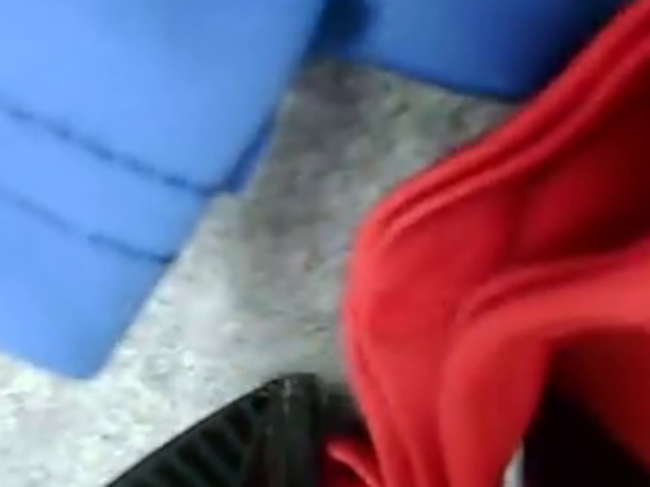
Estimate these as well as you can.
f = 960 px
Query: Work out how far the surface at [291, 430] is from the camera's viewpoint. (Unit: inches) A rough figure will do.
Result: 4 in, roughly.
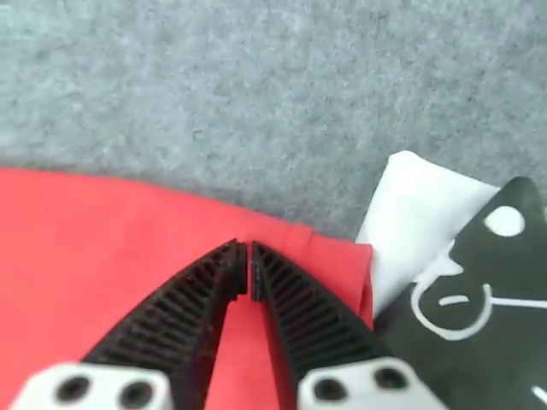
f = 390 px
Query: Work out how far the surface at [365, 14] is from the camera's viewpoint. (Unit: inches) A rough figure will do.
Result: 5 in, roughly.
